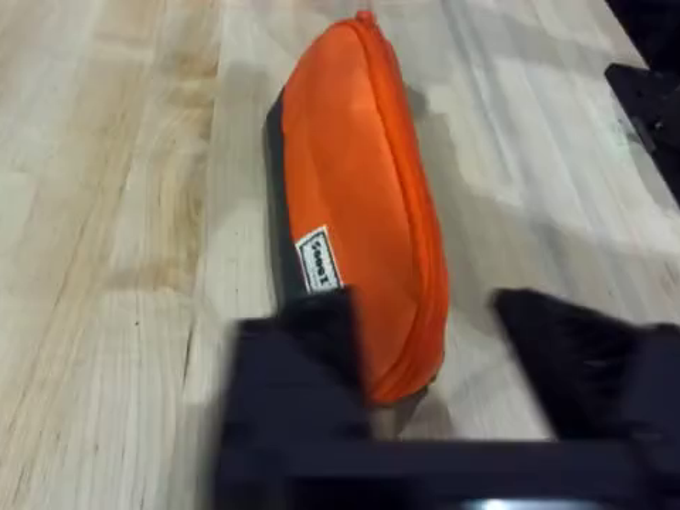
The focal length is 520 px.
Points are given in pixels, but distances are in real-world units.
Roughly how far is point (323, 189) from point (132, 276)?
111 mm

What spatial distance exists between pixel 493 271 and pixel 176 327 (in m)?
0.203

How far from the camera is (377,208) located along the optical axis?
0.730 ft

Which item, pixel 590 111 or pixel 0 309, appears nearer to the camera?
pixel 0 309

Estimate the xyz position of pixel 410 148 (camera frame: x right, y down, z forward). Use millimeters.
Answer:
(29, -45, 222)

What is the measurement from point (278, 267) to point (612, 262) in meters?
0.243

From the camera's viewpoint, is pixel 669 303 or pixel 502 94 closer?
pixel 669 303

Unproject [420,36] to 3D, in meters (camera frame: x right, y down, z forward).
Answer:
(0.074, -0.203, 0.487)

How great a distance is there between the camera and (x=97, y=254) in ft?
0.874

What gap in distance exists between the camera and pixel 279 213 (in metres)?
0.308

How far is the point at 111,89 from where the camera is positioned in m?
0.338

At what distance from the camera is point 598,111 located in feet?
1.625

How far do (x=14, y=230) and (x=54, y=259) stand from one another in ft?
0.092

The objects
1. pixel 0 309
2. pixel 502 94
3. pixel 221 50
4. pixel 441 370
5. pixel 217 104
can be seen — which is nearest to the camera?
pixel 0 309

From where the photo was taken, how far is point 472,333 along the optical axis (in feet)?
1.009

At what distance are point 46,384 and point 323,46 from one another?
0.223 m

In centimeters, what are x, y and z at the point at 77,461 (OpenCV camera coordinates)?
(-11.0, 8.7, 20.9)

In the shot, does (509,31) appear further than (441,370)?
Yes

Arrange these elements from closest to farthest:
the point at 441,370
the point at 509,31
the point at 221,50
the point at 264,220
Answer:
the point at 441,370
the point at 264,220
the point at 221,50
the point at 509,31

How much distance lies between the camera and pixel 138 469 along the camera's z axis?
0.215m

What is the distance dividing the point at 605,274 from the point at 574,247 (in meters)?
0.027

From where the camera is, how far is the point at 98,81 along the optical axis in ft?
1.112

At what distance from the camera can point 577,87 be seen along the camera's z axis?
511mm
